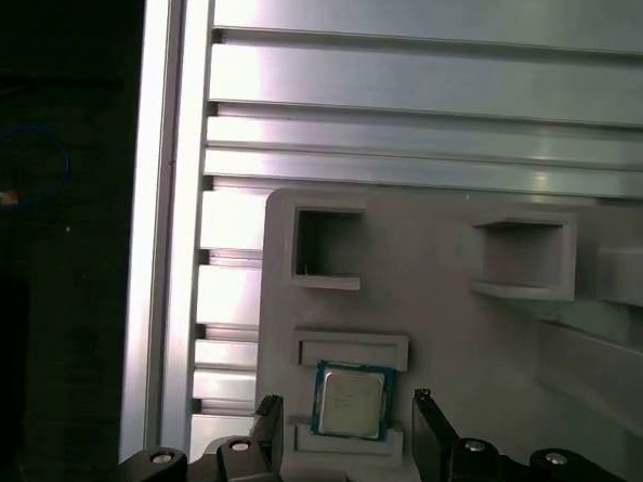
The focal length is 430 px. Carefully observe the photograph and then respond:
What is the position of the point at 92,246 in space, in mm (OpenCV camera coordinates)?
(-583, 14, 1086)

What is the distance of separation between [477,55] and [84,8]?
1.21 metres

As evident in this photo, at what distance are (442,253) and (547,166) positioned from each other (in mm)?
77

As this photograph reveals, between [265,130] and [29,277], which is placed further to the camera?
[29,277]

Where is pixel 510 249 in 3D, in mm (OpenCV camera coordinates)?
(98, 5, 221)

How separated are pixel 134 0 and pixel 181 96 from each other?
1.09 m

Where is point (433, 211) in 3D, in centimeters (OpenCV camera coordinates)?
(5.9, -1.5, 22.4)

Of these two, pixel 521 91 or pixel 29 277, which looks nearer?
pixel 521 91

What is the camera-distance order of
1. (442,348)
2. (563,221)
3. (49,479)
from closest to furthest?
(563,221)
(442,348)
(49,479)

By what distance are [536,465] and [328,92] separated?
193mm

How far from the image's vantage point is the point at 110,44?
1.09 metres

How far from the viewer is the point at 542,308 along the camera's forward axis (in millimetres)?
223

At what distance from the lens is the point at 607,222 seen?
225mm

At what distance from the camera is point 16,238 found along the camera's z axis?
1083 millimetres

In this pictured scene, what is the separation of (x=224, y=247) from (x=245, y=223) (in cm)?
1.7

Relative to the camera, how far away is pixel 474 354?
223mm

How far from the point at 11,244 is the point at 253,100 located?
1.14 metres

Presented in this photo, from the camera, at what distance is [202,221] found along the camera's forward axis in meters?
0.23

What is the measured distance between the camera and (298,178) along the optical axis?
231 millimetres

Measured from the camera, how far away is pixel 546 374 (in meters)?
0.21

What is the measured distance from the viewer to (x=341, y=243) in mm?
224

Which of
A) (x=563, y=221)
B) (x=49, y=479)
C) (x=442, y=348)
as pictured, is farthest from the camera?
(x=49, y=479)
